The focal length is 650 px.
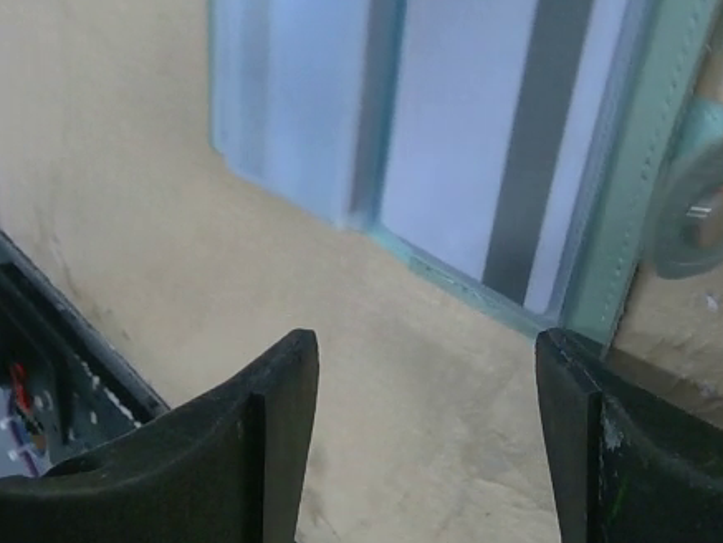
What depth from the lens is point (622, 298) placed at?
0.440ft

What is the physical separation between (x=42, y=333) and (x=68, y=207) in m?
0.114

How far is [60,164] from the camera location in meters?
0.368

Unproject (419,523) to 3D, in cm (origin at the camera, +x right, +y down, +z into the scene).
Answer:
(1.9, 8.2, 21.1)

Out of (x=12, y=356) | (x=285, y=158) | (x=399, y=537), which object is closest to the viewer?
(x=285, y=158)

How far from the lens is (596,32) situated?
0.118 metres

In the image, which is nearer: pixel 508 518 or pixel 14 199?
pixel 508 518

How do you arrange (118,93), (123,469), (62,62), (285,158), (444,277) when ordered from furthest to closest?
1. (62,62)
2. (118,93)
3. (285,158)
4. (444,277)
5. (123,469)

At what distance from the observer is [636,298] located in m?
0.134

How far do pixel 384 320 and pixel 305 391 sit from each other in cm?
6.8

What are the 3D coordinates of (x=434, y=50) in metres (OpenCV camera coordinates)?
(0.017, -0.051, 0.150)

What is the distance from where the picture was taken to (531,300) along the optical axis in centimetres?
14.8

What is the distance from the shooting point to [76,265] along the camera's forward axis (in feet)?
1.275

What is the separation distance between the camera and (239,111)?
20.5cm

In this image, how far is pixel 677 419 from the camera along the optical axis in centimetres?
8.7

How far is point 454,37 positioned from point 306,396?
8.5cm

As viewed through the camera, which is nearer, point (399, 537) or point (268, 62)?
point (268, 62)

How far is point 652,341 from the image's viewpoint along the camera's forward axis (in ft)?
0.437

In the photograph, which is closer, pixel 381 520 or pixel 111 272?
pixel 381 520

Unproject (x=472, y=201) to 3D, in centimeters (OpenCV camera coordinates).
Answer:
(2.7, -1.7, 15.4)

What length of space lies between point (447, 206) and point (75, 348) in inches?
12.99

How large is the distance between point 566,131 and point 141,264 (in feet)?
0.797

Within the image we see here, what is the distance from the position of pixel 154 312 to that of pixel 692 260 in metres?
0.265
